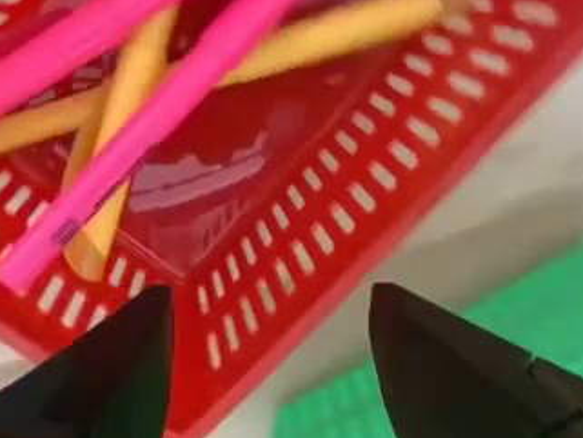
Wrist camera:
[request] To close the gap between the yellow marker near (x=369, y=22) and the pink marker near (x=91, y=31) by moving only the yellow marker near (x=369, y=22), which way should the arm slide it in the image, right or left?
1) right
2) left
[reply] 2) left
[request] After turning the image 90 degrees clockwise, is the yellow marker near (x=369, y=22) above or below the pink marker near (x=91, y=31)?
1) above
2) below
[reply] 2) below
